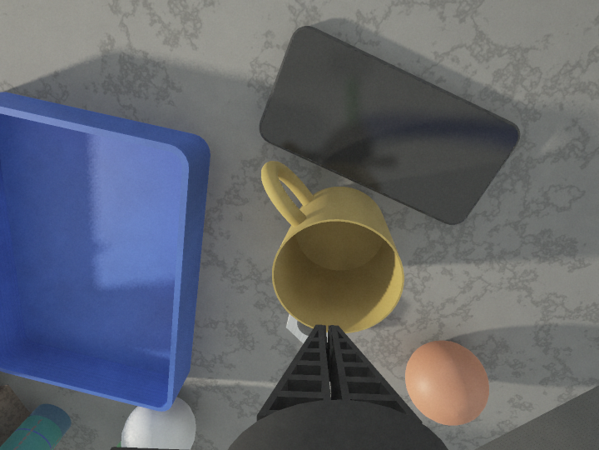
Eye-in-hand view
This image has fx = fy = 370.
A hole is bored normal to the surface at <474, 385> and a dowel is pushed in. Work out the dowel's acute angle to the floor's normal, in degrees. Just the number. 48
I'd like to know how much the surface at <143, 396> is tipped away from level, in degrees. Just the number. 90
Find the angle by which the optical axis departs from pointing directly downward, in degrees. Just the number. 24
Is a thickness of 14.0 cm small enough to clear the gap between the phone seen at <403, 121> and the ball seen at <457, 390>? No
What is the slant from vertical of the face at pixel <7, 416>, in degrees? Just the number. 0
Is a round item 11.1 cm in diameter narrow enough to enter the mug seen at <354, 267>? No
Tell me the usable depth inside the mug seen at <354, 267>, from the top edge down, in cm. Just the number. 7.0
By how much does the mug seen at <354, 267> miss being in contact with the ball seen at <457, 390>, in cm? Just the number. 7.6
